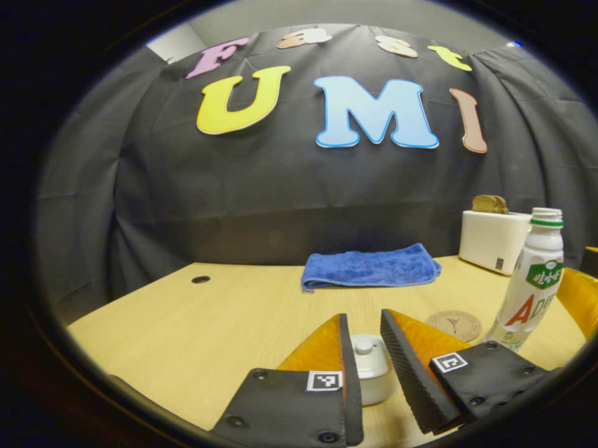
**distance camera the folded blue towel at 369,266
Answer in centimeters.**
47.2 centimetres

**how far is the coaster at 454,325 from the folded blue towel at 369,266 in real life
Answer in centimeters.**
29.1 centimetres

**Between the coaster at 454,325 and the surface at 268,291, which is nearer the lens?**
the coaster at 454,325

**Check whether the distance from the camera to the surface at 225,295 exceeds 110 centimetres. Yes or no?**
no

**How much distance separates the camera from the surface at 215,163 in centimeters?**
59.4 centimetres

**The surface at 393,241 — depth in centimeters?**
55.8 centimetres

